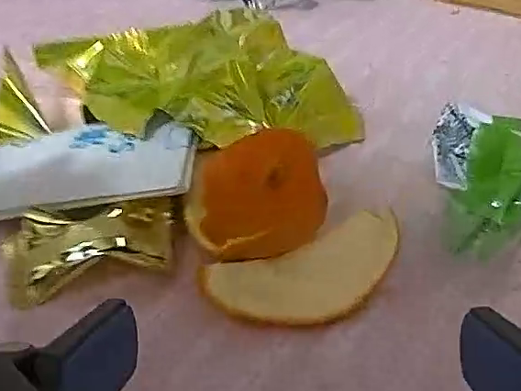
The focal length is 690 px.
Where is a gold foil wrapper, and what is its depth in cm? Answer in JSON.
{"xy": [223, 74], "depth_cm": 29.2}
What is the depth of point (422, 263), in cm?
25.2
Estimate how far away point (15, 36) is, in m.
0.44
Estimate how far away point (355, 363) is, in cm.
21.0
